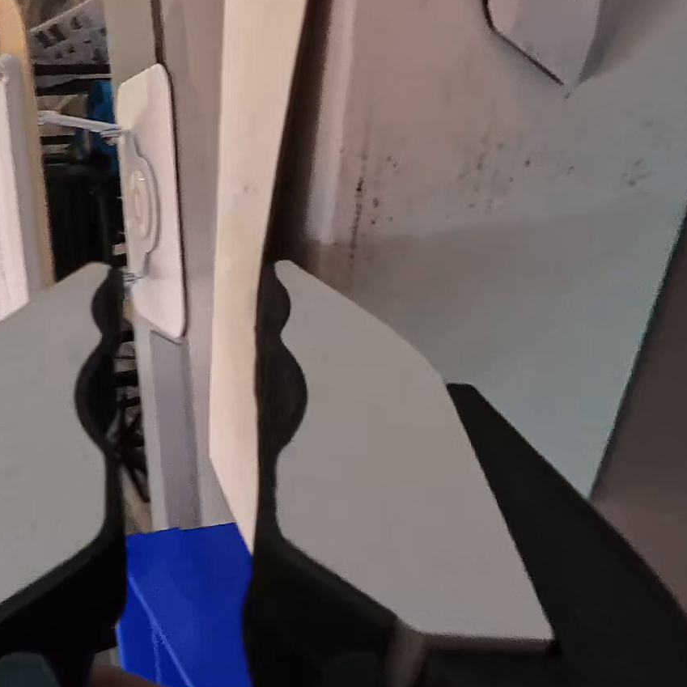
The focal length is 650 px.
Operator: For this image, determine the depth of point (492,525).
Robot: roughly 7.9 centimeters
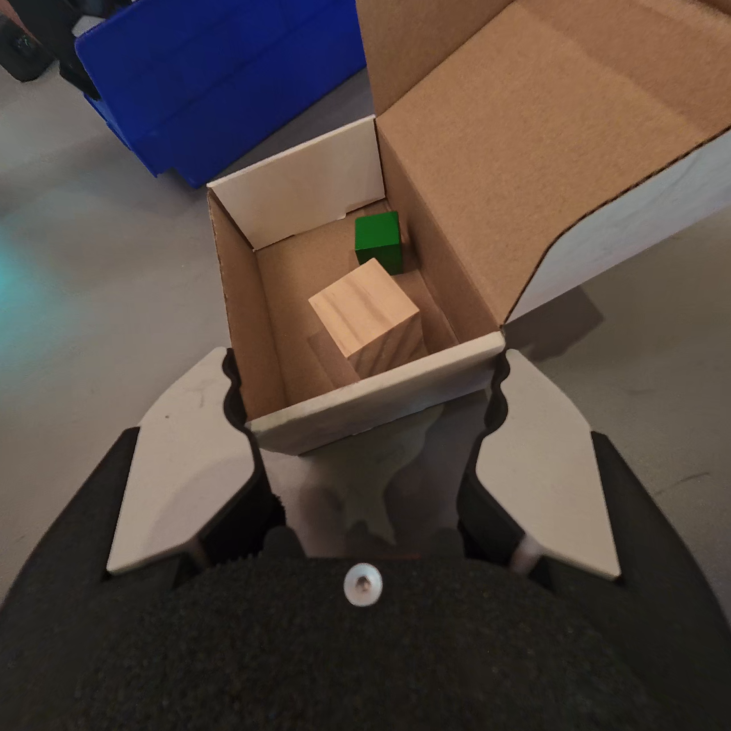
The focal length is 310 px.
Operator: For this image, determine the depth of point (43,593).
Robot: roughly 5.1 centimeters
